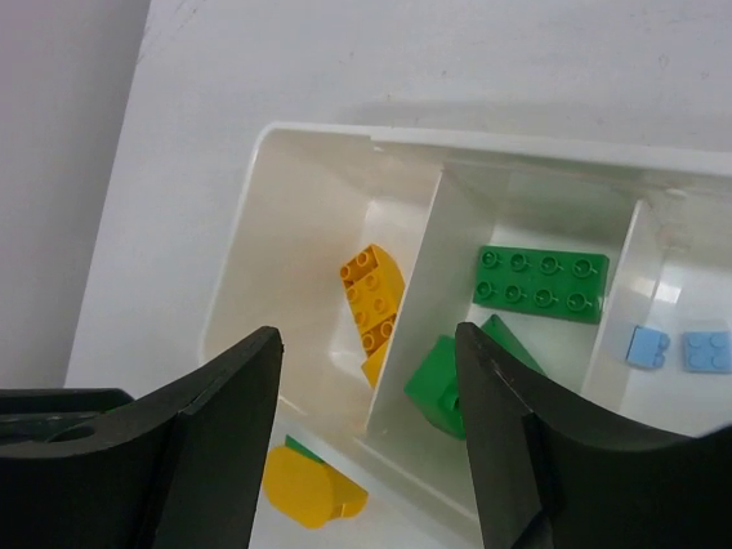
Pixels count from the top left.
- Would the green brick located at 558,285 survive a crop that discards the left half of the image?
- yes
- Which side of the small blue brick located at 650,343 do I put my fingers on to slide it closer to the gripper, left or right, in the camera view?
- right
